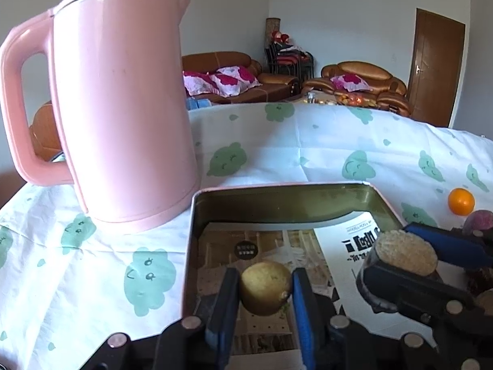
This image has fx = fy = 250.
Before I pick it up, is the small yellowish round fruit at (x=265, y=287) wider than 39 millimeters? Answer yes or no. no
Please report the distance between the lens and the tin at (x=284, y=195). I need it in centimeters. 20.0
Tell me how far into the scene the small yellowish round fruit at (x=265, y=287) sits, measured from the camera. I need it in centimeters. 10.4
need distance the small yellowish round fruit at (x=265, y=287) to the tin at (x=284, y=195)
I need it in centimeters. 10.8
